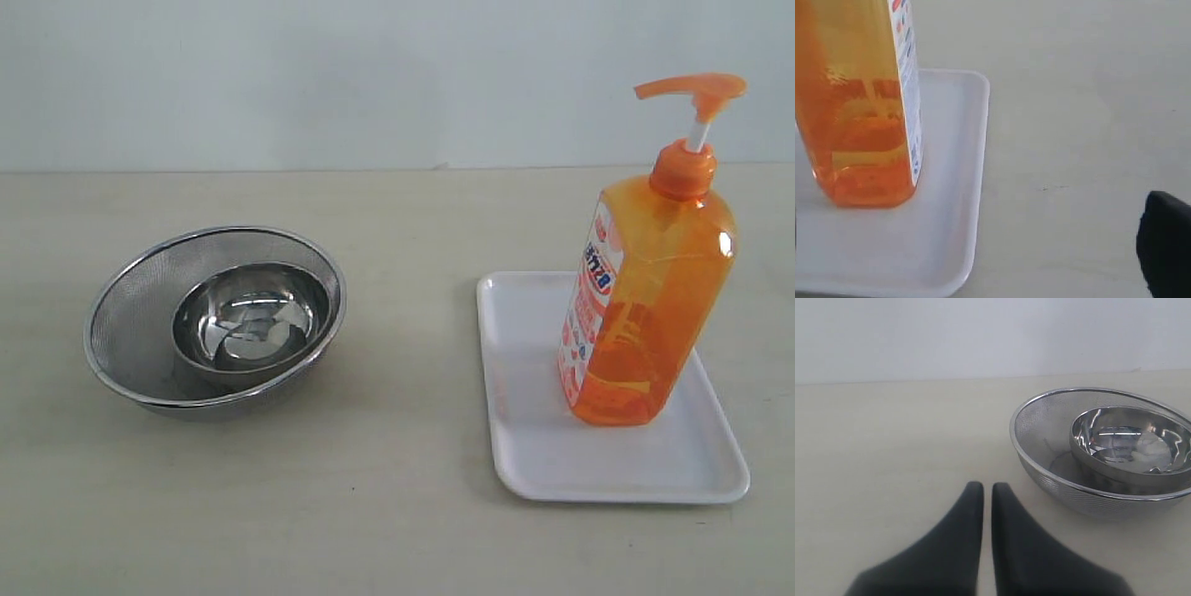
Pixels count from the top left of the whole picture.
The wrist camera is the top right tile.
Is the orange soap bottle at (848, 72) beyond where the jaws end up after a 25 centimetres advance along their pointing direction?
No.
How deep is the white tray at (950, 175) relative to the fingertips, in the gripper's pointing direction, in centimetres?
21.1
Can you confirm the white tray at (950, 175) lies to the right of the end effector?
No.
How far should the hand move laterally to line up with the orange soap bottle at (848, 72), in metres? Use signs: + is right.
-0.074
